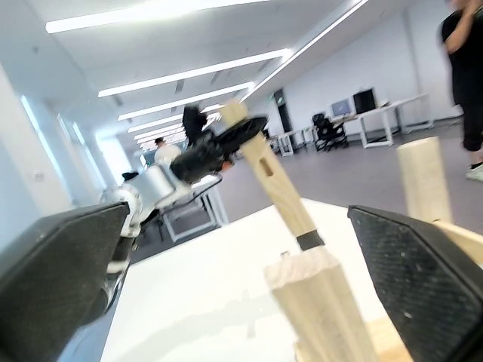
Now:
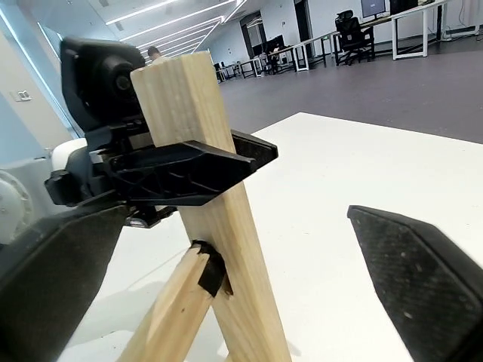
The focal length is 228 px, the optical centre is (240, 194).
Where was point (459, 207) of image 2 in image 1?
hidden
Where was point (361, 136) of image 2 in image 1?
[345, 222]
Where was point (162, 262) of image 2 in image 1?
[188, 339]
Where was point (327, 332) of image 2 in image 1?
out of view
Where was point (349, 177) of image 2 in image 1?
[341, 258]
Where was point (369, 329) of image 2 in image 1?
out of view
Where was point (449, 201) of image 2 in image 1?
hidden
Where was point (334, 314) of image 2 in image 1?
out of view
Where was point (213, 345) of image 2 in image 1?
out of view
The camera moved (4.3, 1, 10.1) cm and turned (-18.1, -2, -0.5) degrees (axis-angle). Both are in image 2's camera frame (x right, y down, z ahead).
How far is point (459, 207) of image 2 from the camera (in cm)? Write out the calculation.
Match in image 1: hidden, so can't triangulate
Depth ≈ 26.5 cm
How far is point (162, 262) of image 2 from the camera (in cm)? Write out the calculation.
Match in image 1: (188, 339)
Lens distortion: small
Without the rotation = (188, 339) rotated by (18.1, 2, 0.5) degrees = (202, 251)
Shift in x = 202 - 162 = 40 px
Pixels from centre = 202 - 240 = -38 px
Depth = (focal length * move right - pixels from centre * move ahead) / shift = (228 * 4.3 - (-38) * 10.1) / 40 = (980.4 - (-383.8)) / 40 = 1364.2 / 40 = 34.1 cm
